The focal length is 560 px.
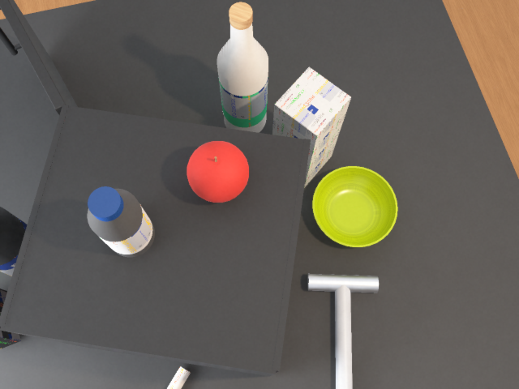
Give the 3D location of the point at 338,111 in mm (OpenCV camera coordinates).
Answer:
(108, -114, 762)

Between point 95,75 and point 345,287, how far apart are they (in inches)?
23.06

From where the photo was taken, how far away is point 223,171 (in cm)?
58.2

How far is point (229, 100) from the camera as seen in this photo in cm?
86.8

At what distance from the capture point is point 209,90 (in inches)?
39.85

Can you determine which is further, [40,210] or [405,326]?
[405,326]

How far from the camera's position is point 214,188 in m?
0.586

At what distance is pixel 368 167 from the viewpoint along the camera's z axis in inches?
38.05

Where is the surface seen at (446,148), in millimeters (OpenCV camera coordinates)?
(328, -80, 979)

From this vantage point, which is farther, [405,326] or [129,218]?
[405,326]

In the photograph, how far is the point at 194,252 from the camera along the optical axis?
0.617 meters

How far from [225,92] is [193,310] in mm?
383

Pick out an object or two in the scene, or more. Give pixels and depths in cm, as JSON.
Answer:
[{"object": "bottle", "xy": [243, 74], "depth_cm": 79.4}]

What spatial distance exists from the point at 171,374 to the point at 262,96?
17.78 inches

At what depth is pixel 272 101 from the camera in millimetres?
1006

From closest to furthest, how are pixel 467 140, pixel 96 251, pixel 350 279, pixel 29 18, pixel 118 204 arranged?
pixel 118 204
pixel 96 251
pixel 350 279
pixel 467 140
pixel 29 18

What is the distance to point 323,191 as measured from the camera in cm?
92.9

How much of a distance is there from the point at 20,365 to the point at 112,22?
0.630 m
